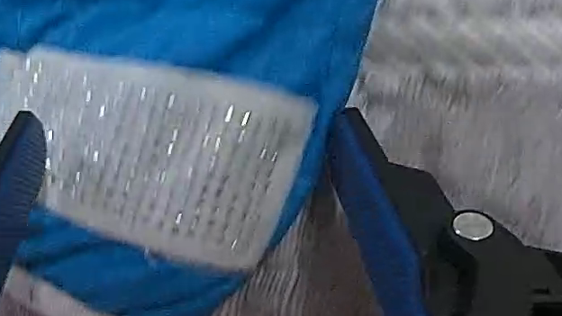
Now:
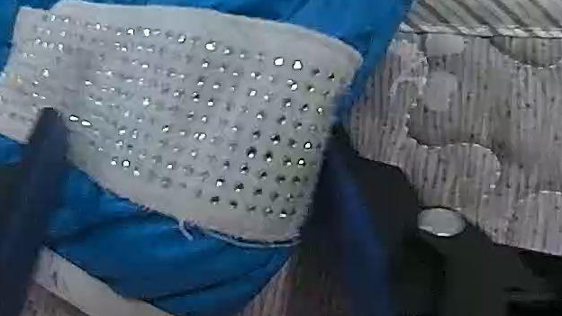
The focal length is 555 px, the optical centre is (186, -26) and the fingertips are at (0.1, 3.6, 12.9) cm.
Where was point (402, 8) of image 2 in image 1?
[340, 51]
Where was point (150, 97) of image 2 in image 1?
[115, 141]
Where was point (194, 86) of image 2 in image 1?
[155, 132]
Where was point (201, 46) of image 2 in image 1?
[161, 97]
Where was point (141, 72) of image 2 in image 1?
[107, 118]
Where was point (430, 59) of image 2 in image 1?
[368, 98]
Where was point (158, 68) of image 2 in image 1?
[122, 115]
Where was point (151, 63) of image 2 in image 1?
[116, 110]
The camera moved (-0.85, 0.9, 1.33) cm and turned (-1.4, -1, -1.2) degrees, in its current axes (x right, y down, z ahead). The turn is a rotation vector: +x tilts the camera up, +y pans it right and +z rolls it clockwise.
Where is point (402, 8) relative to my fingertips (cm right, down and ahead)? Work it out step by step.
In image 1: (340, 51)
Lens distortion: too large to triangulate
Depth by eye ≈ 11.7 cm
Right of the camera ≈ 4.8 cm
Down from the camera ≈ 0.8 cm
Offset = (right, down, depth) - fingertips = (4.8, 0.8, 11.7) - (0.1, 3.6, 12.9) = (4.7, -2.8, -1.2) cm
Between the fingers? no
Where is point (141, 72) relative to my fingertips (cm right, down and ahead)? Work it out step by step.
In image 1: (107, 118)
Lens distortion: too large to triangulate
Depth by eye ≈ 11.9 cm
Right of the camera = (x - centre x) · depth / focal length = (141 - 186) · 11.9 / 555 = -1.0 cm
Down from the camera = (y - centre y) · depth / focal length = (72 - (-26)) · 11.9 / 555 = 2.1 cm
Offset = (right, down, depth) - fingertips = (-1.0, 2.1, 11.9) - (0.1, 3.6, 12.9) = (-1.1, -1.5, -1.0) cm
Between the fingers? maybe
